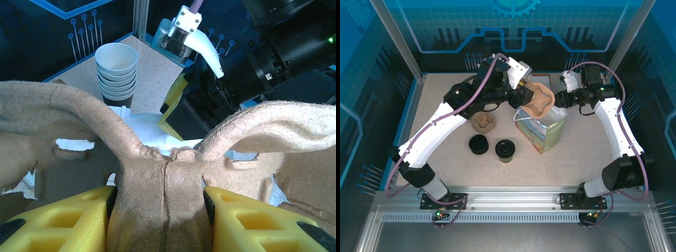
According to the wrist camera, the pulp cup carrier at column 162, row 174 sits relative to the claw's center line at 0.025 metres up.
